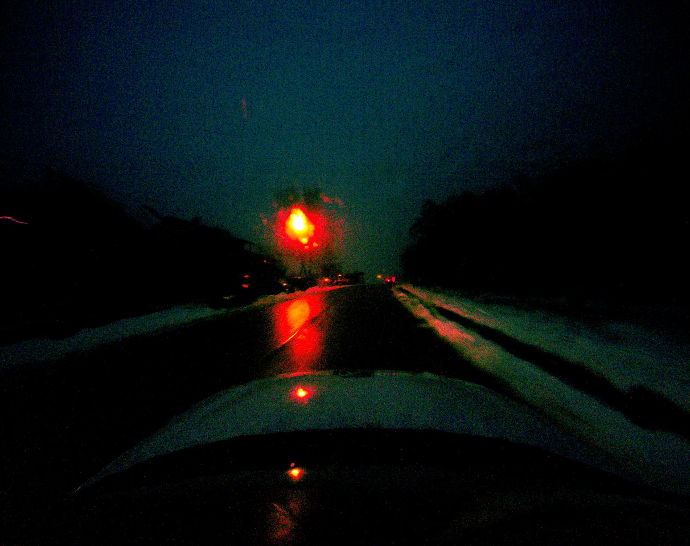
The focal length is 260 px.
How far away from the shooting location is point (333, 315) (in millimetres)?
9537

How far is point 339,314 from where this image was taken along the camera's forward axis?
10.0m

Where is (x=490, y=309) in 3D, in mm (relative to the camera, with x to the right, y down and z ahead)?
(4941, 1304, 9071)

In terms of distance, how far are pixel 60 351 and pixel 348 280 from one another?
44.2 metres

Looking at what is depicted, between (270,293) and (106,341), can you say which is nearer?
(106,341)

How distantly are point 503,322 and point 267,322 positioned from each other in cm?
686

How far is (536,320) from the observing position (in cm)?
700

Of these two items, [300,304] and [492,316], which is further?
[300,304]

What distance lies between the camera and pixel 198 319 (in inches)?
333

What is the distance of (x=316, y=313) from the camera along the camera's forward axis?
10.00 m

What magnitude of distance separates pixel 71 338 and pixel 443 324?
8.53 metres

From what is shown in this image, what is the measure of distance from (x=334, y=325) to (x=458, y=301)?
20.3 ft

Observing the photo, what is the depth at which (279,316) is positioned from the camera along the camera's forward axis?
31.1 feet

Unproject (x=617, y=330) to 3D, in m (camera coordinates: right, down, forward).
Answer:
(7.07, 1.54, 6.81)

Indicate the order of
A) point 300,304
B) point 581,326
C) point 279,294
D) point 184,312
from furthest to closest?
1. point 279,294
2. point 300,304
3. point 184,312
4. point 581,326

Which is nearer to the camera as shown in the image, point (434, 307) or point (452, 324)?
point (452, 324)

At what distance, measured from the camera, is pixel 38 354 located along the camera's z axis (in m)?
4.61

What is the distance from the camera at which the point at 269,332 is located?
696cm

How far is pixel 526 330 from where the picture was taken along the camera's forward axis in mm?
5689

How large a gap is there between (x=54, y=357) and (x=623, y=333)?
11910 mm

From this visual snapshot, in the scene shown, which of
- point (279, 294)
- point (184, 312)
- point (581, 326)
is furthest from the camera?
point (279, 294)

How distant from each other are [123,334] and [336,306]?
7995 millimetres

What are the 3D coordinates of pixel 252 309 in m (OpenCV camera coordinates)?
(-4.36, 1.67, 11.60)
